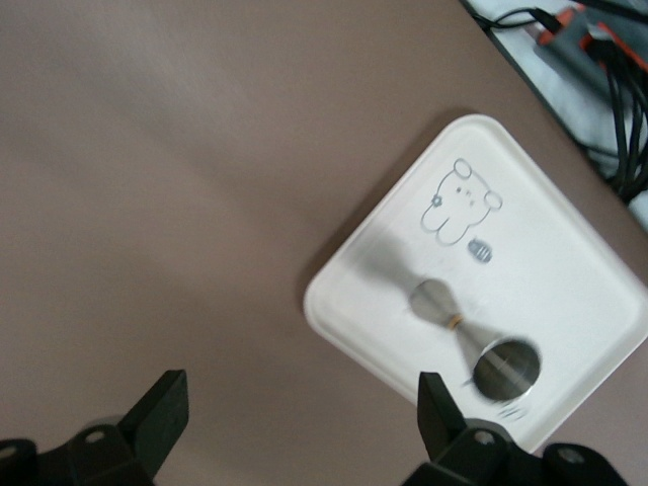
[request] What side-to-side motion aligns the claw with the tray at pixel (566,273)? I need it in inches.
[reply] Roughly 9.3 in to the right for the tray at pixel (566,273).
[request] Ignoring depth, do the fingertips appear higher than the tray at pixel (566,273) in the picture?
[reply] No.
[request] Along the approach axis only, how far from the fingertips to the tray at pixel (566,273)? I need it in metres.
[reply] The tray at pixel (566,273) is 0.206 m ahead.
